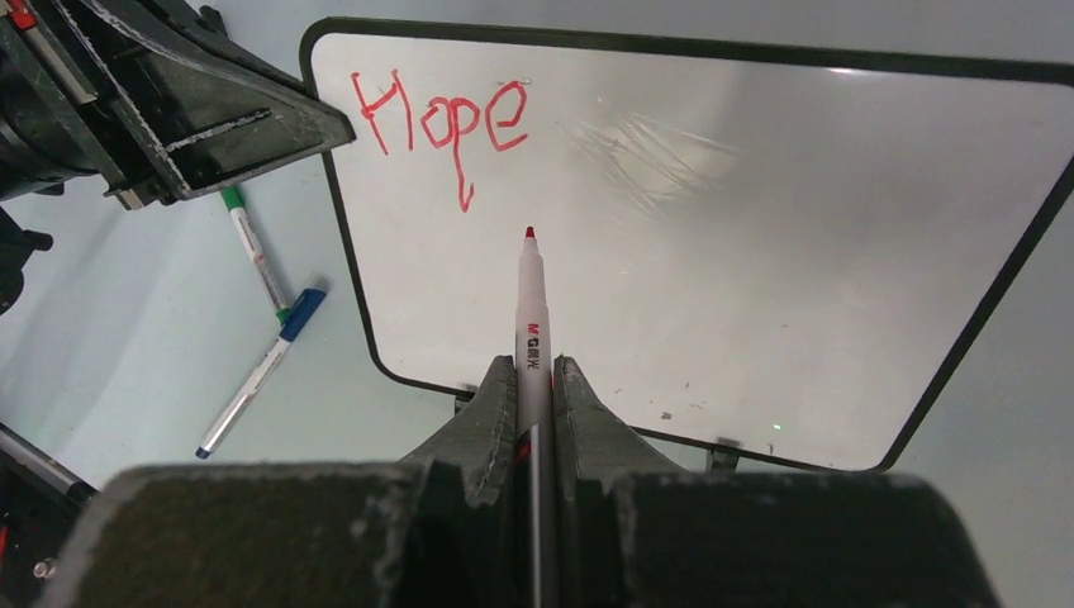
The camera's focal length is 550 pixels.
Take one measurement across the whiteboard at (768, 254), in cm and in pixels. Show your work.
Physical size: about 29.7 cm
Edge pixels: (341, 224), (1014, 272)
Size in pixels = sqrt((1014 - 341)^2 + (272 - 224)^2) = 675 px
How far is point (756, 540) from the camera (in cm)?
3.2
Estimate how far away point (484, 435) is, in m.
0.090
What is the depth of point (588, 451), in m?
0.083
